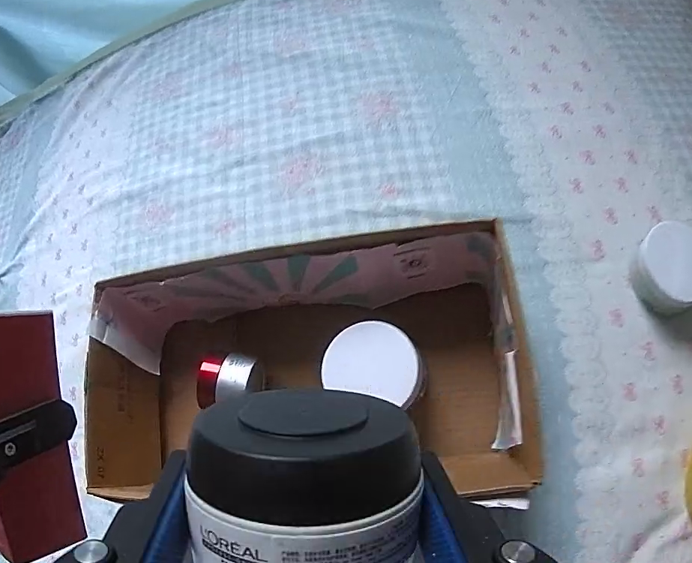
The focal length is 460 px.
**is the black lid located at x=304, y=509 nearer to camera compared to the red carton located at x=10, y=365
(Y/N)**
Y

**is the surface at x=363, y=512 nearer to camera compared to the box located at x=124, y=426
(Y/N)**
Y

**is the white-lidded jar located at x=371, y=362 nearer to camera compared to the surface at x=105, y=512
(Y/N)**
Y

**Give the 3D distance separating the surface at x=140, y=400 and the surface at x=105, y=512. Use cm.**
I'd say 13.5 centimetres.

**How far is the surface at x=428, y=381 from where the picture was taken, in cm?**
Approximately 34.1 centimetres.

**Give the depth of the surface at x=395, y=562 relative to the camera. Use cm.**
Its depth is about 8.0 centimetres.

